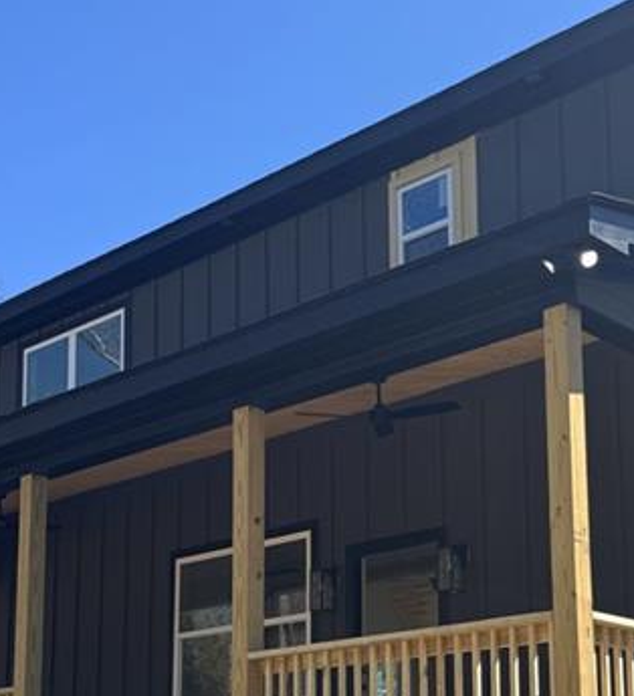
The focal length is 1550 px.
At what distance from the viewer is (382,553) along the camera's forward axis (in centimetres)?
1187

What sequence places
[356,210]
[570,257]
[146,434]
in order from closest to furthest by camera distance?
[570,257] → [146,434] → [356,210]

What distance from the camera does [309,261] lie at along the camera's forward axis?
1364cm

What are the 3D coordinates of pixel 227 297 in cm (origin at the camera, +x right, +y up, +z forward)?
(-83, 46, 1440)

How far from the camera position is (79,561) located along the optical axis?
48.8ft

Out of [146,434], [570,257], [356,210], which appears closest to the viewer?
[570,257]

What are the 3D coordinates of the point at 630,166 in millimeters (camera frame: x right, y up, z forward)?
(2236, 1293, 11016)

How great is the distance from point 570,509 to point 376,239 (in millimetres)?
5748

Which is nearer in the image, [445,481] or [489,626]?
[489,626]

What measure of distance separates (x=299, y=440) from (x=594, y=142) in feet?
11.2

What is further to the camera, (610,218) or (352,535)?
(352,535)

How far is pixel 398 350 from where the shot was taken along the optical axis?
8.91 m

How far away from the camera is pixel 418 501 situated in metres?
11.6

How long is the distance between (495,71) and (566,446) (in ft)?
16.3

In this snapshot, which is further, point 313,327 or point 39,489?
point 39,489

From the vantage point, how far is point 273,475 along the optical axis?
12863mm

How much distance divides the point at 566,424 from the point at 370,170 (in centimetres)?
585

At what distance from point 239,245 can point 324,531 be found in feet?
11.0

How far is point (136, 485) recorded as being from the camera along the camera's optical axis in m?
14.2

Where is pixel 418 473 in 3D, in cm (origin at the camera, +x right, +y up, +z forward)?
(77, -94, 1162)

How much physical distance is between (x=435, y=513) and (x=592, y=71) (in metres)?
3.47

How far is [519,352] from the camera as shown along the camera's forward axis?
979cm

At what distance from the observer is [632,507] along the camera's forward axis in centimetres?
1021
